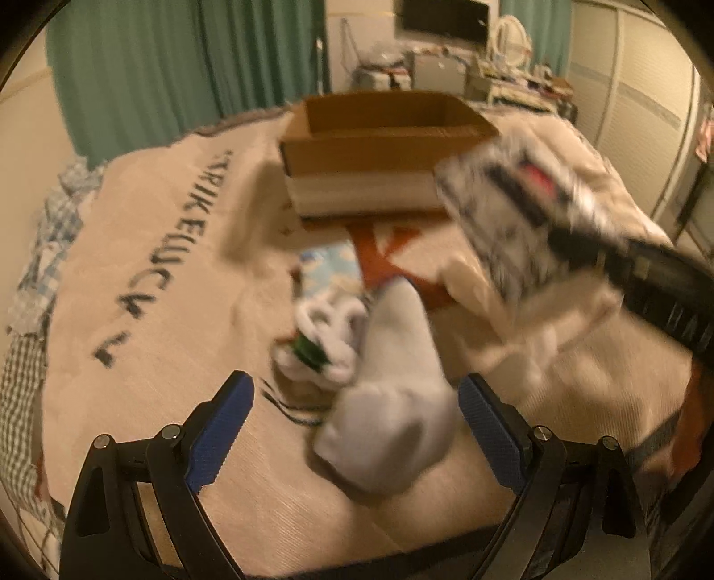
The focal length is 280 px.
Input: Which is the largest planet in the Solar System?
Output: Jupiter
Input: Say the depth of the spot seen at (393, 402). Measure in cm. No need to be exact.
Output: 14 centimeters
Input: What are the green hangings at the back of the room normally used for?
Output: Covering a window
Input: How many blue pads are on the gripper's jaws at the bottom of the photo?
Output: There are two blue pads.
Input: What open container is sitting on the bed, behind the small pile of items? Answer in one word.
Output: Box
